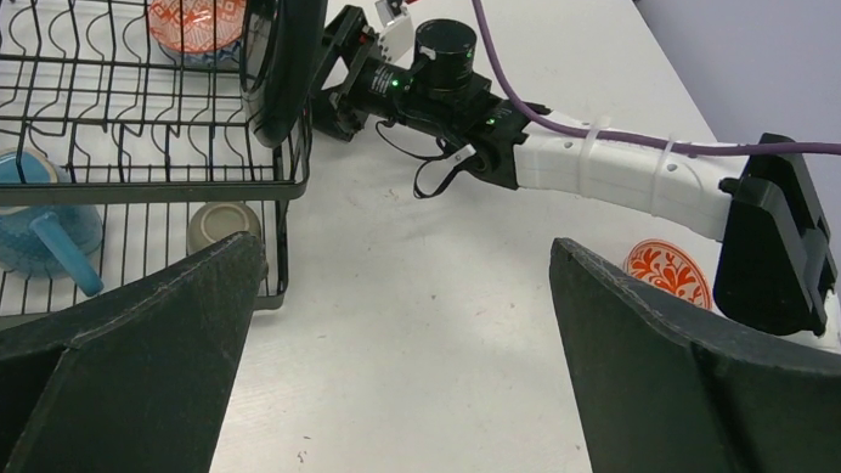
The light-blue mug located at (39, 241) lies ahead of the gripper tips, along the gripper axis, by 14 centimeters.
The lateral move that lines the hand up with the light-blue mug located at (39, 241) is 29 centimeters left.
